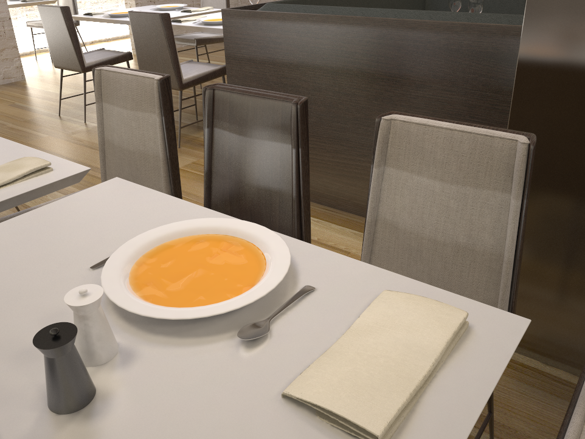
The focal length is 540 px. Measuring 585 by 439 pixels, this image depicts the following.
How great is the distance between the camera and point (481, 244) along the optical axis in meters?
1.23

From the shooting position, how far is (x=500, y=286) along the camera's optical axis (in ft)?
4.05

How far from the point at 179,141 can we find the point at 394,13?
6.28 ft

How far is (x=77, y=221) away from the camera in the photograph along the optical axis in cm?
115

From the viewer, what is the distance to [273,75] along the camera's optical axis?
277 cm

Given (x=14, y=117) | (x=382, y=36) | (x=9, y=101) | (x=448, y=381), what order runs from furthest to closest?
(x=9, y=101) → (x=14, y=117) → (x=382, y=36) → (x=448, y=381)

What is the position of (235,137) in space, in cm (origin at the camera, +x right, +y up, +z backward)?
(-17, 24, -158)

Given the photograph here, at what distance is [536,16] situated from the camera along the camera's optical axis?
1.41 metres

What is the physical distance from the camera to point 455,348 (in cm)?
77

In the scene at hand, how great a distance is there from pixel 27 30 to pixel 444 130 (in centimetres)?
763

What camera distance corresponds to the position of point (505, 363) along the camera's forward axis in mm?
738

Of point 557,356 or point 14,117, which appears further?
point 14,117

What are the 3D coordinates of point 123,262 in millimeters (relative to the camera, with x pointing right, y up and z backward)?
(-294, -74, -940)

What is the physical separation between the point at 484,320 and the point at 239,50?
2348mm

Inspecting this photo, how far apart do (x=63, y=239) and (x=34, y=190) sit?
1.01ft

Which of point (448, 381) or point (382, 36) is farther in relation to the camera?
point (382, 36)

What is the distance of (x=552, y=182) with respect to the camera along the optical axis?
1553 mm

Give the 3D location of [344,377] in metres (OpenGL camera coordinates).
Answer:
(0.07, -0.20, -0.70)

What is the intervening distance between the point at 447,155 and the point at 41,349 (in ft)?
2.98

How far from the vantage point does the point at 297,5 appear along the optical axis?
270 centimetres

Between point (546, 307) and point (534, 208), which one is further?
point (546, 307)

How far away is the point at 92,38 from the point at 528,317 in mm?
7963

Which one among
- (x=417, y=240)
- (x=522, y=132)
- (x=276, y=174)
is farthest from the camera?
(x=276, y=174)
